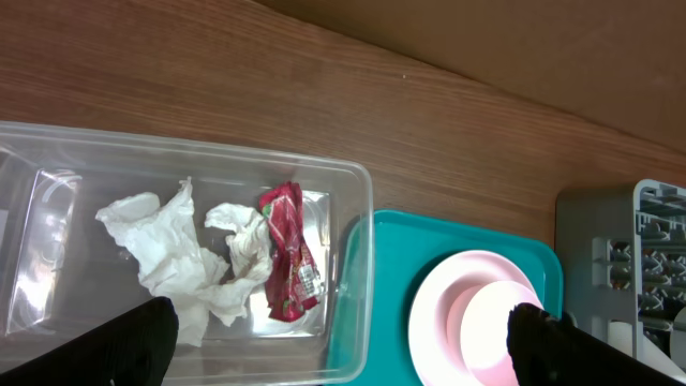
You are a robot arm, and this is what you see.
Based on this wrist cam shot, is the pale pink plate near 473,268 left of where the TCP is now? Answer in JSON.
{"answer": false}
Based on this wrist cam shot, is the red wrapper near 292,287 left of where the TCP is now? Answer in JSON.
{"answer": true}
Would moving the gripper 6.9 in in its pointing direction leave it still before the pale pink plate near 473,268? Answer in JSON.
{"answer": true}
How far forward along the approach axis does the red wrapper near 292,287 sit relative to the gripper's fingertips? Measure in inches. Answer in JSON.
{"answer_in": 7.7}
